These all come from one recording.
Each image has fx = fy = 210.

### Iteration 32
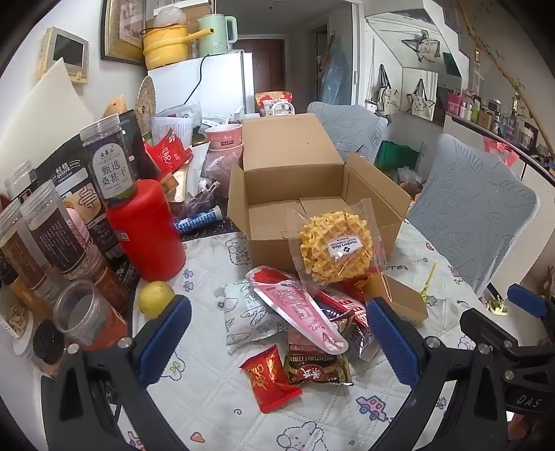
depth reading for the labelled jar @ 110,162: 186 millimetres
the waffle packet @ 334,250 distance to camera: 229 millimetres
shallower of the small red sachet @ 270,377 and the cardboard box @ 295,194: the small red sachet

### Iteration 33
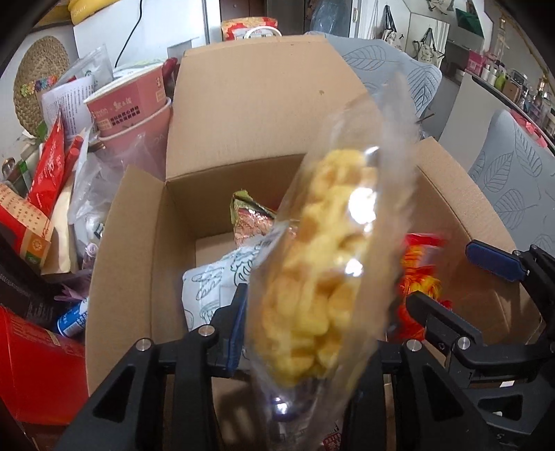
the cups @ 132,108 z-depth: 125 millimetres
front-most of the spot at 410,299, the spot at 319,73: the spot at 410,299
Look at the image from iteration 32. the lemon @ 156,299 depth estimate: 243 millimetres
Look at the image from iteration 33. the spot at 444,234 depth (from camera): 150 millimetres
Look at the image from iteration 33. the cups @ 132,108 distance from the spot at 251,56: 172 millimetres
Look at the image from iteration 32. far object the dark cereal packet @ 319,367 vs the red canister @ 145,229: the red canister
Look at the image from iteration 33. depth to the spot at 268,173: 175 millimetres
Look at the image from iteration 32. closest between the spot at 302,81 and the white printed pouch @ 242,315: the white printed pouch @ 242,315
